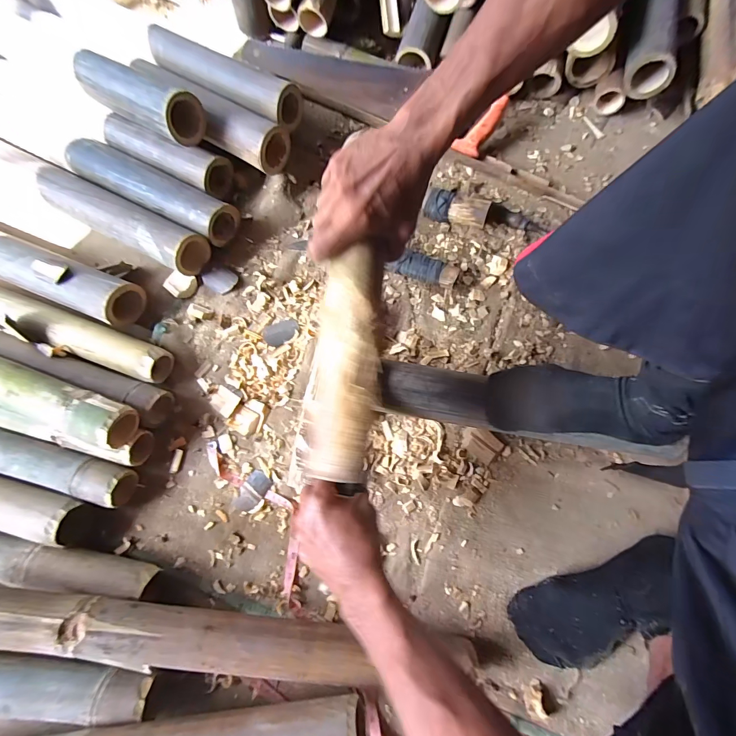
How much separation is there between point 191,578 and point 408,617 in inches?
13.46

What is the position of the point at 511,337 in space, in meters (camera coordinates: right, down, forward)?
(0.234, -0.049, 0.597)

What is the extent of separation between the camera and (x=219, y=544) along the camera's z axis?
521mm

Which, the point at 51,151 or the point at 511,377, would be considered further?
the point at 51,151

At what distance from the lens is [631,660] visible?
1.573 feet

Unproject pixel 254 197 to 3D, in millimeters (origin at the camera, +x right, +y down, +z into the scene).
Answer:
(-208, -311, 669)

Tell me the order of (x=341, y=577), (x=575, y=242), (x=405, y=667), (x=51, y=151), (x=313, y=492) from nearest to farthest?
(x=575, y=242) < (x=405, y=667) < (x=341, y=577) < (x=313, y=492) < (x=51, y=151)

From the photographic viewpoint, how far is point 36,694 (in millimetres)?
428

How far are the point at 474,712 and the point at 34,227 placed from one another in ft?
3.08

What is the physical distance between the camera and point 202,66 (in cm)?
64.7

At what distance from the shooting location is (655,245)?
0.770 ft

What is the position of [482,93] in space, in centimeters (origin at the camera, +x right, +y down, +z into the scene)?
(9.4, -22.6, 30.1)

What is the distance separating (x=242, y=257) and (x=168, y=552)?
1.556 feet

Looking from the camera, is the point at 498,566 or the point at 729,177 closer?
the point at 729,177

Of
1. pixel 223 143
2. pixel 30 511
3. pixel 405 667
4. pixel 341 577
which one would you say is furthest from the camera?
pixel 223 143

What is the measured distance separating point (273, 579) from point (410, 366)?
35.3 centimetres

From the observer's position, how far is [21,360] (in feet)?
1.71

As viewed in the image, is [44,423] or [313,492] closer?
[313,492]

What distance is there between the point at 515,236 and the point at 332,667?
675mm

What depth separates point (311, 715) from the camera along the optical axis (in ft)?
1.26

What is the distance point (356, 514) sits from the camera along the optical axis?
38.8 cm

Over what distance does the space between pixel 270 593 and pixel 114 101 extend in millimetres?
789

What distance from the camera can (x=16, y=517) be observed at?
47.3cm
